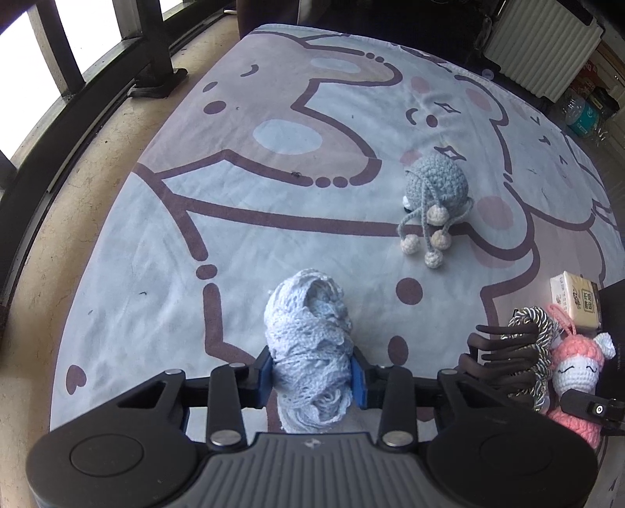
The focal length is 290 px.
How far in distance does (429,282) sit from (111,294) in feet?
0.802

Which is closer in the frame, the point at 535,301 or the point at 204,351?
the point at 204,351

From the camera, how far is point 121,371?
6.68 inches

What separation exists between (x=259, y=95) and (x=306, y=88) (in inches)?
2.13

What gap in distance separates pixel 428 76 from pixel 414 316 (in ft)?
1.167

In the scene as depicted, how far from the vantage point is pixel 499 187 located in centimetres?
25.5

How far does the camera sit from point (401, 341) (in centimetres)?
19.2

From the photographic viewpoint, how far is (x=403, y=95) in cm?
28.9

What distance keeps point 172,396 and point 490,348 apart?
16.4 centimetres

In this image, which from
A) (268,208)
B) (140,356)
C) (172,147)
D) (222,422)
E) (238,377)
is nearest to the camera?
(222,422)

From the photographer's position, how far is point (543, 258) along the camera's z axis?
233 mm

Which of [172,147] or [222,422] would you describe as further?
[172,147]

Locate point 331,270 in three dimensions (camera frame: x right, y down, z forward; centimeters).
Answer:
(1.4, -1.0, 20.4)

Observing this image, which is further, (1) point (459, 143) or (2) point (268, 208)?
(1) point (459, 143)

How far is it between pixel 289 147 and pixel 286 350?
0.190 m

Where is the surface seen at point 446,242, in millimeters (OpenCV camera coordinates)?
(103, -33, 205)

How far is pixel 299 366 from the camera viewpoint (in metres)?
0.122

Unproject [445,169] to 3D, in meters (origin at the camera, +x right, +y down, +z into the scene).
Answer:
(0.096, -0.084, 0.183)

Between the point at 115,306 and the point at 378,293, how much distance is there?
0.196 meters

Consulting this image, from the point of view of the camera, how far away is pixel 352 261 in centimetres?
20.8

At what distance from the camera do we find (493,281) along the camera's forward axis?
21.5 cm

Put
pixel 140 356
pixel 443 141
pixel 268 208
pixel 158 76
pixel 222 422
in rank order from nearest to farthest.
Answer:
pixel 222 422 → pixel 140 356 → pixel 268 208 → pixel 443 141 → pixel 158 76

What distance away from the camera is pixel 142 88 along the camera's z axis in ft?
1.051
